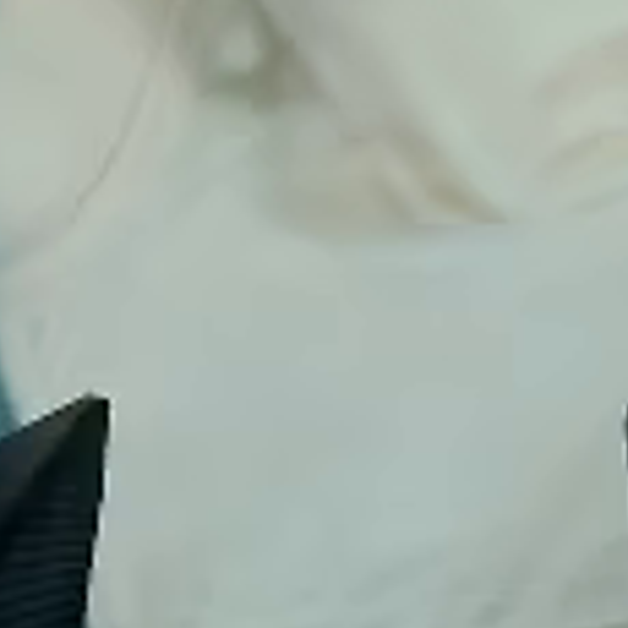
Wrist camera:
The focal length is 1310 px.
Say whether the point at column 177, row 172 sits closer to the lens than the point at column 286, row 477 does.

yes

Depth to the point at column 68, row 40, please. Measure in mm.

206 millimeters

In this photo, does the point at column 155, row 516 lie less than 200 millimeters from the point the shot was taken from?

no

So is the point at column 543, row 488 further from the camera than 600 millimeters, would you say?

no

The point at column 177, row 172 from the point at column 68, row 40, distance (mm)?

33 millimeters

The point at column 128, row 8 or the point at column 319, row 346: which one is farther away from the camera?

the point at column 319, row 346

What's the 3D distance the point at column 128, row 8 to the point at column 319, row 346 (mm)?

86 millimeters

